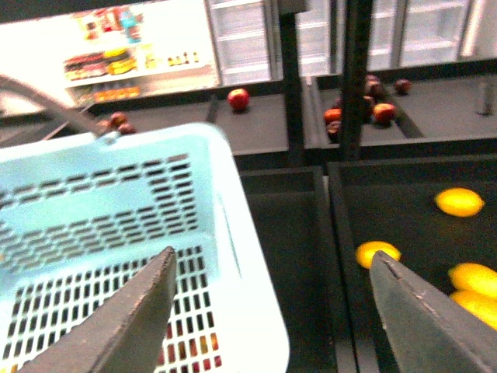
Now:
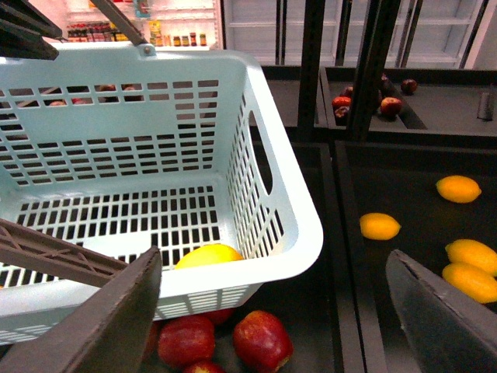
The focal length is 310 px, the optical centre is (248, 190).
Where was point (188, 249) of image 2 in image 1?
[180, 321]
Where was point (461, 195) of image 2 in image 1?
[463, 209]
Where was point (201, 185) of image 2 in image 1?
[189, 246]
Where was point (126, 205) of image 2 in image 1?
[117, 278]
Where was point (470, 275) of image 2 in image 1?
[476, 303]
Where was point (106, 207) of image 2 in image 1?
[97, 283]
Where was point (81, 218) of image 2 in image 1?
[75, 298]
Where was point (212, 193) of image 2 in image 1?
[201, 255]
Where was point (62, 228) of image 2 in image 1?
[57, 311]
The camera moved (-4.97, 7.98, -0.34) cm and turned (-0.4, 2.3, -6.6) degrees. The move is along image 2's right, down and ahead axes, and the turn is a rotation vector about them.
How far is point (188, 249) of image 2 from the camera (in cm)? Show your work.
Same point in image 1: (180, 321)
Lens distortion: small
With the camera's turn undone = (180, 321) rotated by (0.4, -2.3, 6.6) degrees = (152, 310)
Disparity in y = 310 - 249 = 61 px
Pixels from centre = 310 - 190 = 120 px
Depth = (focal length * move down - pixels from centre * move ahead) / disparity = (310 * 7.98 - 120 * (-0.34)) / 61 = (2473.8 - (-40.8)) / 61 = 2514.6 / 61 = 41.2 cm
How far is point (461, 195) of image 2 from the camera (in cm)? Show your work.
Same point in image 1: (463, 209)
Lens distortion: small
With the camera's turn undone = (463, 209) rotated by (0.4, -2.3, 6.6) degrees = (442, 230)
Disparity in y = 230 - 195 = 35 px
Pixels from centre = 230 - 190 = 40 px
Depth = (focal length * move down - pixels from centre * move ahead) / disparity = (310 * 7.98 - 40 * (-0.34)) / 35 = (2473.8 - (-13.6)) / 35 = 2487.4 / 35 = 71.1 cm
